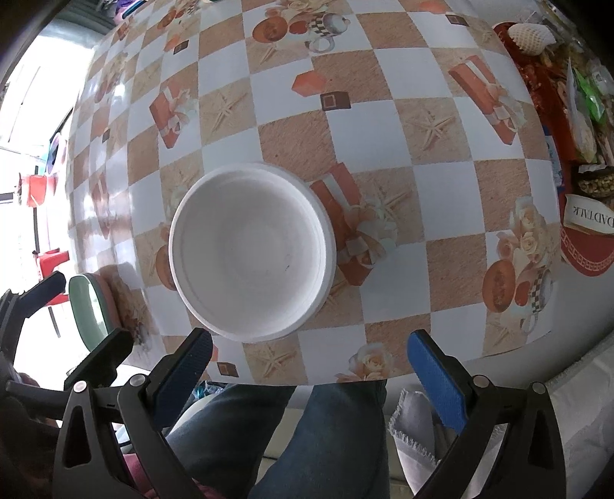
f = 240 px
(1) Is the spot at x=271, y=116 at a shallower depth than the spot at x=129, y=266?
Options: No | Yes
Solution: Yes
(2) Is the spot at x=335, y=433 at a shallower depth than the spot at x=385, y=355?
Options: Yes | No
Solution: No
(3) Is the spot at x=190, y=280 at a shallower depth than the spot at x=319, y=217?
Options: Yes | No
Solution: No
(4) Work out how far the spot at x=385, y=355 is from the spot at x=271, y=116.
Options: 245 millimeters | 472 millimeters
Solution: 245 millimeters
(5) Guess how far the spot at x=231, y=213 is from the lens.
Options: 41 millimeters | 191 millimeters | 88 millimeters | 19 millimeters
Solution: 191 millimeters
